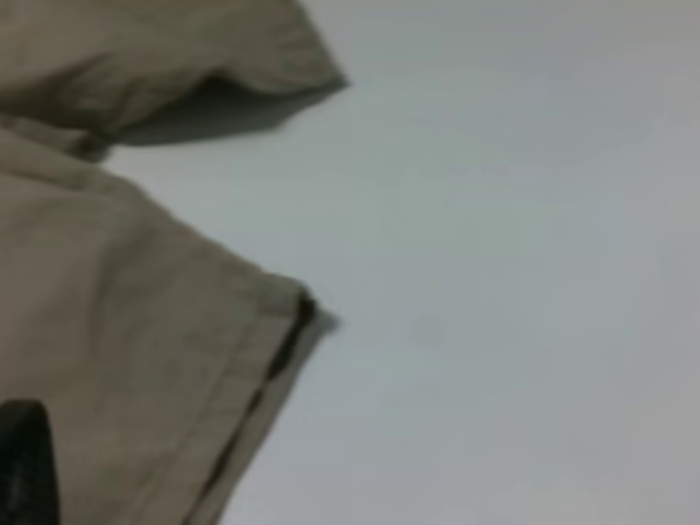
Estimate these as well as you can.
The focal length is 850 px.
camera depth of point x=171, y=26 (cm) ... 57
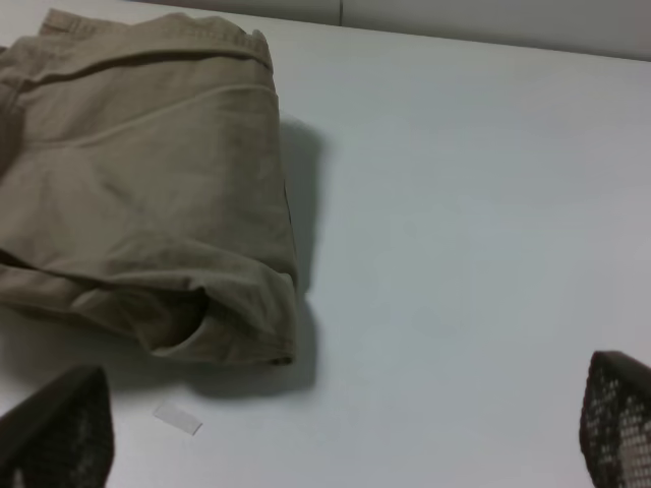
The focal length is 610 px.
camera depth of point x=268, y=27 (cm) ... 65
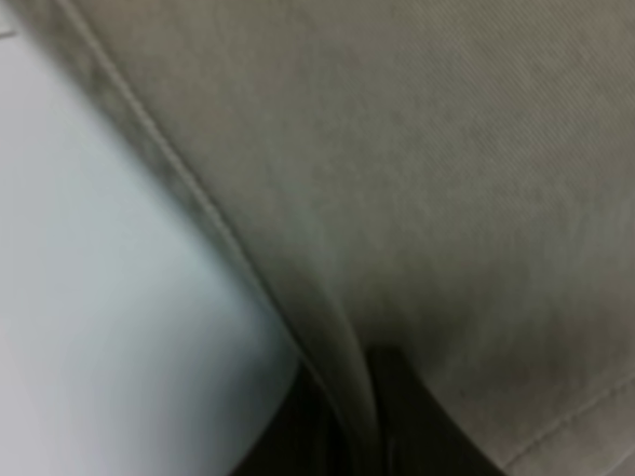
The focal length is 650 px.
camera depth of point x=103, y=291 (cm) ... 11
